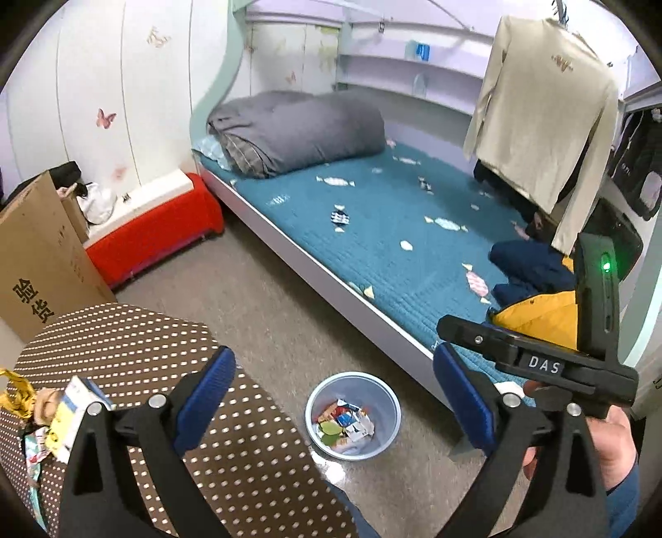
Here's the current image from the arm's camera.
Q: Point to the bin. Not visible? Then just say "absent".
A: 353,415
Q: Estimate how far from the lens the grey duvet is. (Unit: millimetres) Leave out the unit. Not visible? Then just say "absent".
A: 1013
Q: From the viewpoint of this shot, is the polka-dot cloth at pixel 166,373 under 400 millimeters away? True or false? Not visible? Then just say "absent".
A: true
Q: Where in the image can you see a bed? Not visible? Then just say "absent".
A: 372,207
